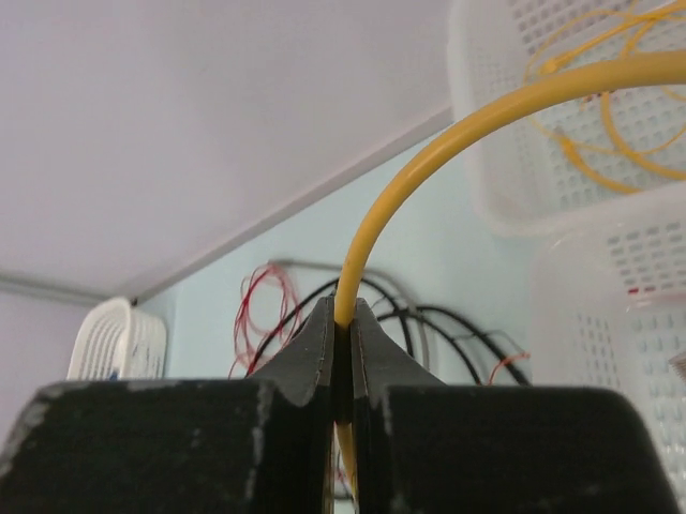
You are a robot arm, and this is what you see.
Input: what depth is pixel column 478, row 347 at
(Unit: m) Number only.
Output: 0.390
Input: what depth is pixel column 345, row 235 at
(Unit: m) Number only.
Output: 0.546
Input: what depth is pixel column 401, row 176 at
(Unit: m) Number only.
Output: 0.099
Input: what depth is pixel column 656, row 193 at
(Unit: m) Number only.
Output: 0.235
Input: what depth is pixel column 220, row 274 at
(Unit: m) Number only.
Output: 0.717
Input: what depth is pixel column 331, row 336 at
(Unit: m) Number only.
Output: 0.104
